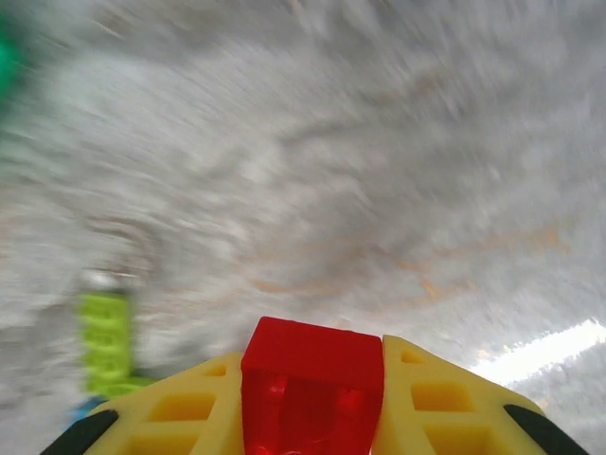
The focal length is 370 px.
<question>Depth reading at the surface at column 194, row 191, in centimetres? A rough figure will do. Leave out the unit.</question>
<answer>20</answer>
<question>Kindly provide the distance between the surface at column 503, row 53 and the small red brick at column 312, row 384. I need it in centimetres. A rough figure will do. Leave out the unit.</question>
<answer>15</answer>
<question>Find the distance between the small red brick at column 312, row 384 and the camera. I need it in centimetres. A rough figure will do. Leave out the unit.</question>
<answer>7</answer>
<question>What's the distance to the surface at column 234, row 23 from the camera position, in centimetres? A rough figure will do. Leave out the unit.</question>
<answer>18</answer>
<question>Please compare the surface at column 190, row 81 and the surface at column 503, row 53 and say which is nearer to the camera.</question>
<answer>surface at column 503, row 53</answer>
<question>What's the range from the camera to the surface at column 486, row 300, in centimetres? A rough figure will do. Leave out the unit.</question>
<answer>16</answer>
